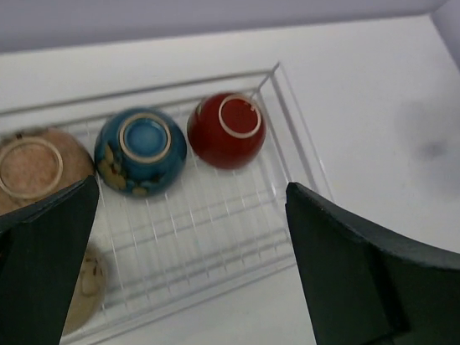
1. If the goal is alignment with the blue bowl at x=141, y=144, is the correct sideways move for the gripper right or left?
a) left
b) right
a
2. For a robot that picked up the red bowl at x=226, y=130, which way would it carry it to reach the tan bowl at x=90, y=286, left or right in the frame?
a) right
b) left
b
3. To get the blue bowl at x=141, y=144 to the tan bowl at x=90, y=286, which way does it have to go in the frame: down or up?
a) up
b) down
b
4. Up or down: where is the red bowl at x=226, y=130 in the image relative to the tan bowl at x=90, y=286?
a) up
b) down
a
